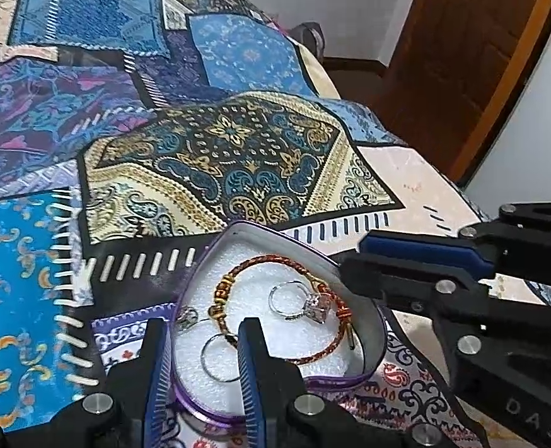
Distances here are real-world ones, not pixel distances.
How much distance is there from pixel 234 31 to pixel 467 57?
1.535m

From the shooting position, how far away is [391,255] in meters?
0.153

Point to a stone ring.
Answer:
(301, 302)

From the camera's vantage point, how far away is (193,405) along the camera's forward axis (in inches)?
5.42

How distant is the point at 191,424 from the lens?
16.1cm

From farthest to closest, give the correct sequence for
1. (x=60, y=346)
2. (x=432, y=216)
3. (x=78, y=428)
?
(x=432, y=216), (x=60, y=346), (x=78, y=428)

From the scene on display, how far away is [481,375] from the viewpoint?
88 mm

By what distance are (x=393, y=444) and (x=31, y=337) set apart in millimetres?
172

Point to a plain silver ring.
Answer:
(215, 356)

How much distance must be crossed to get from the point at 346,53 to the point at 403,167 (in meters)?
1.966

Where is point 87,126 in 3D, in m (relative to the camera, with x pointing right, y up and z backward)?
(-0.160, 0.086, -0.300)

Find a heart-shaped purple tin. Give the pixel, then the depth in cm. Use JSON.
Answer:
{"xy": [370, 353], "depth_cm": 17.2}

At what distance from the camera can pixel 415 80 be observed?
6.474 ft

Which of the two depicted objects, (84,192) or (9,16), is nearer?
(84,192)

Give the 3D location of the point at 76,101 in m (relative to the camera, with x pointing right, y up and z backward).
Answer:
(-0.214, 0.137, -0.371)

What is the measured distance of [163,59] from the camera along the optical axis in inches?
21.02

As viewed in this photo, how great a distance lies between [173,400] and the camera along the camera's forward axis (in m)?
0.161

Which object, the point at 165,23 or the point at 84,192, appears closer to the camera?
the point at 84,192

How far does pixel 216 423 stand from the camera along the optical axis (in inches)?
5.39

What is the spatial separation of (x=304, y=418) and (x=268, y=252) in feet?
0.405

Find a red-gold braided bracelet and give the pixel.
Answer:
(256, 265)
